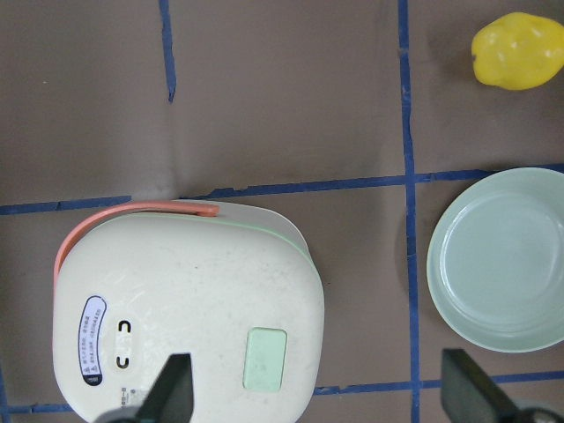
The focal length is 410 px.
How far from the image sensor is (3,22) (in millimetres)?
421

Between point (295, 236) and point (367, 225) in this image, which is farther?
point (367, 225)

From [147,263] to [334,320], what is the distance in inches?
10.26

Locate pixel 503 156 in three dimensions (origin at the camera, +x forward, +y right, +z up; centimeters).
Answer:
(43.6, 23.2, 5.6)

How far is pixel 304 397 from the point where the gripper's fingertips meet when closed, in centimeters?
14.4

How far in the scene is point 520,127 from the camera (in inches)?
16.99

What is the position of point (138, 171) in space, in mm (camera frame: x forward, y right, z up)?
(441, -161, 40)

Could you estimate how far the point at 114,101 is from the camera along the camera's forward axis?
431 millimetres

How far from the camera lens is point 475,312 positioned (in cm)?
45.2

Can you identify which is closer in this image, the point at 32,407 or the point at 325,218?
the point at 325,218

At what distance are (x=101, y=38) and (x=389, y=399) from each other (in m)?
0.510

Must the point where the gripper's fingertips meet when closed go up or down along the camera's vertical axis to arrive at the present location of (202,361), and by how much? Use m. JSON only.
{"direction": "down", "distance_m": 0.042}

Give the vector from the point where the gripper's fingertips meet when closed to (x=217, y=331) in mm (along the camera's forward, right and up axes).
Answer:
(109, -57, -21)

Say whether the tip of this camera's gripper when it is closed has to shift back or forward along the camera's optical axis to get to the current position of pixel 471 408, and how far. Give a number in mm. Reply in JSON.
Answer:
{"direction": "back", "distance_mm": 36}

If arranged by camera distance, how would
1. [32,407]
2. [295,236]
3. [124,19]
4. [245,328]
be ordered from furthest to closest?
[32,407] > [124,19] > [295,236] > [245,328]

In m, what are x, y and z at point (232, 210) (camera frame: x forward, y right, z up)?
(0.366, -0.049, -0.001)

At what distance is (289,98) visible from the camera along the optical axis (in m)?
0.429

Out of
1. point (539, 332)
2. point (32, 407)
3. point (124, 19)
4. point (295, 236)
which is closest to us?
point (295, 236)

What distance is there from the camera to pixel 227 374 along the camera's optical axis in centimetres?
27.3

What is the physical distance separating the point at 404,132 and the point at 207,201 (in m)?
0.220

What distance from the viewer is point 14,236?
450 millimetres

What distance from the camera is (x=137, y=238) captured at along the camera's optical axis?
26.8 cm

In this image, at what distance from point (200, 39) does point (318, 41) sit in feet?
0.402

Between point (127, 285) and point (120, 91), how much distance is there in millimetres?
249

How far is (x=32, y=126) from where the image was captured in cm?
43.5

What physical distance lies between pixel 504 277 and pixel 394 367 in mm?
159

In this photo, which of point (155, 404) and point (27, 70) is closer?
point (155, 404)
